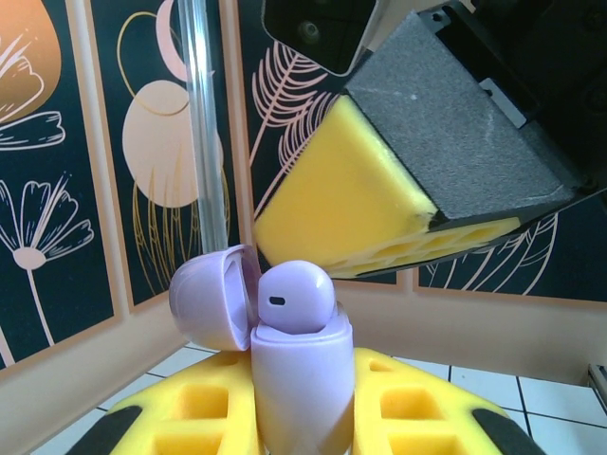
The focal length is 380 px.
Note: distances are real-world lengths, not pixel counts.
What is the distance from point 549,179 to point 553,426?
1.833 ft

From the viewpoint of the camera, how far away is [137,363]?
688 mm

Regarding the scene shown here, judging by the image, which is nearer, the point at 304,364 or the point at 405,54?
the point at 304,364

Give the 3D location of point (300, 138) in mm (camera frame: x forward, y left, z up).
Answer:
(754, 3, 182)

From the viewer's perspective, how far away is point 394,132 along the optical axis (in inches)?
3.06

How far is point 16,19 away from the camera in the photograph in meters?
0.494

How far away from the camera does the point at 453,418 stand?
0.060 m

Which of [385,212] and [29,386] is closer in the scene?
[385,212]

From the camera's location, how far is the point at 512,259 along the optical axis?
2.096 feet

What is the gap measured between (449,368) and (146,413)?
66.8 cm

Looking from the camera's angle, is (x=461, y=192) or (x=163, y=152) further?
(x=163, y=152)

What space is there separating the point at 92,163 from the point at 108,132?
6.4 cm

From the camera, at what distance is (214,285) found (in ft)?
0.235

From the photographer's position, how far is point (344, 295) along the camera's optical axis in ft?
2.554

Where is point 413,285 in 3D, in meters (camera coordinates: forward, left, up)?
(0.717, -0.215, -0.108)

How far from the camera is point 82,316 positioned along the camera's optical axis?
0.587 m

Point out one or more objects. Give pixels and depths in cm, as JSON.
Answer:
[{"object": "lid", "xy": [212, 300], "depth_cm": 7.1}, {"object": "charging case", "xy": [303, 378], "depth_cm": 6.5}]

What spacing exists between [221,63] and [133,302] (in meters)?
0.514
